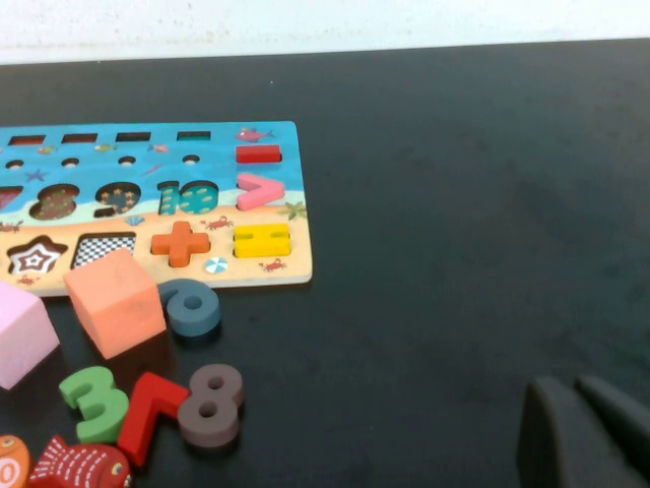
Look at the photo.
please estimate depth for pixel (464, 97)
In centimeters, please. Approx. 42.9 centimeters
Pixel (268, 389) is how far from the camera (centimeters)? Approx. 24.1 centimeters
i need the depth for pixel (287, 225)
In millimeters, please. Approx. 312 millimeters
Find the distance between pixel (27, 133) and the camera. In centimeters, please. Approx. 38.1 centimeters
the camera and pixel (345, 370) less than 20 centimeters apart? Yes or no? No
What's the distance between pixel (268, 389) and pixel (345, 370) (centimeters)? Approx. 3.2 centimeters
